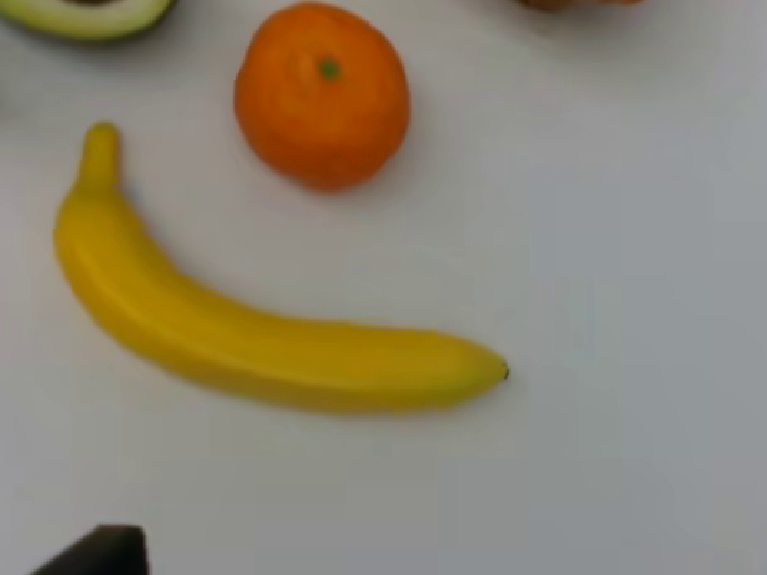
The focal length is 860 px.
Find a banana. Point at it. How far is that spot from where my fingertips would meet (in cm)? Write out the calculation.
Where the fingertips would meet: pixel (471, 570), depth ≈ 12.0 cm
Banana: pixel (259, 336), depth ≈ 33.1 cm
Ahead = object depth - fingertip depth = 33.1 - 12.0 = 21.1 cm
Right of the fingertips ≈ -7.3 cm
Down from the fingertips ≈ -3.5 cm
Distance = sqrt(ahead^2 + right^2 + down^2) = sqrt(21.1^2 + (-7.3)^2 + (-3.5)^2) = 22.6 cm
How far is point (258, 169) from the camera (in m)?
0.382
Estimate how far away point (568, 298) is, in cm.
41.9
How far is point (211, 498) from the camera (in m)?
0.345
